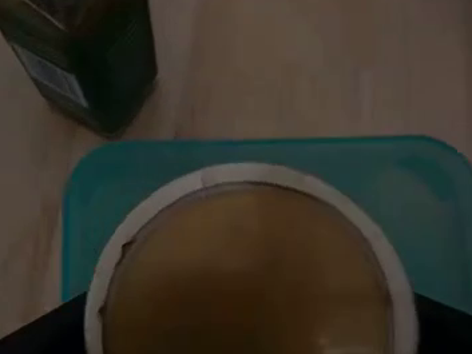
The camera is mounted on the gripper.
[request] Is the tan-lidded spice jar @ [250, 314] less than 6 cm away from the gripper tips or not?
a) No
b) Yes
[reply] b
